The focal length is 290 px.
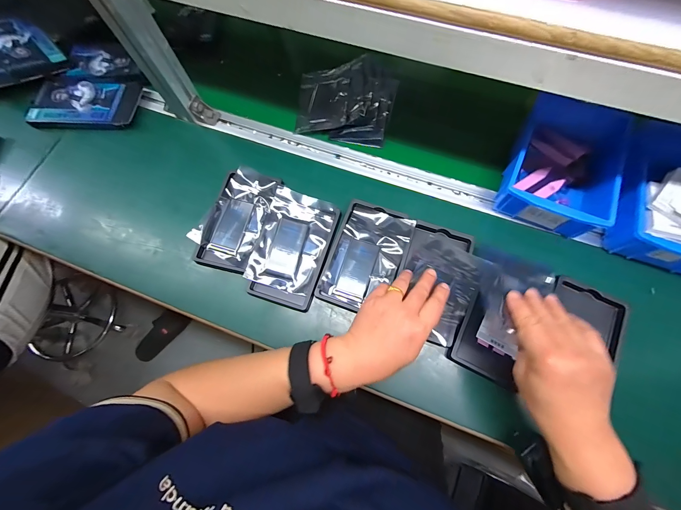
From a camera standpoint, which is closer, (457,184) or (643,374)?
(457,184)

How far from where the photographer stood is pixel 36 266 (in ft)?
2.320

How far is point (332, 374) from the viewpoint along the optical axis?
29.4 cm

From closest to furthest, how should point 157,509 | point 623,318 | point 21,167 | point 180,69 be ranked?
point 157,509 → point 623,318 → point 180,69 → point 21,167

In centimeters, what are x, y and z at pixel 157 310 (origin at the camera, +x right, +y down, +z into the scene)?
(-67.6, 20.7, 105.9)

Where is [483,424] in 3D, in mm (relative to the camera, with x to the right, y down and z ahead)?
(171, 202, 342)

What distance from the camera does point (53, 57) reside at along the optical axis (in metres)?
0.506

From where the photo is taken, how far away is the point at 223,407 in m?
0.299

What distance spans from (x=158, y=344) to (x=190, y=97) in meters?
0.930

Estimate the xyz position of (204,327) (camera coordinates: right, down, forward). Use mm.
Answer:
(-520, 276, 1098)

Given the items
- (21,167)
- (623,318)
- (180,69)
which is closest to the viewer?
(623,318)

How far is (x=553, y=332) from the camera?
28.2 cm

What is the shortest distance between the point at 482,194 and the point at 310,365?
1.191ft

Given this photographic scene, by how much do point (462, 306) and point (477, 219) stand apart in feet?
1.068

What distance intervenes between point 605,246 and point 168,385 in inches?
23.10

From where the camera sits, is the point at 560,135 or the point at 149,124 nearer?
the point at 560,135

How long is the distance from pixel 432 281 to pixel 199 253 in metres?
0.329

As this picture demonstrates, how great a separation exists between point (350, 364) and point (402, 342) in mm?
58

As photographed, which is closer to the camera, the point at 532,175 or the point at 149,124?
the point at 532,175

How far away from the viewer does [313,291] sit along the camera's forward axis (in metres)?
0.394

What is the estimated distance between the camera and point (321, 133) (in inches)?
19.44

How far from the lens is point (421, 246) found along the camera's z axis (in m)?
0.414

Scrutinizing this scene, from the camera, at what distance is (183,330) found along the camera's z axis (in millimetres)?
1072
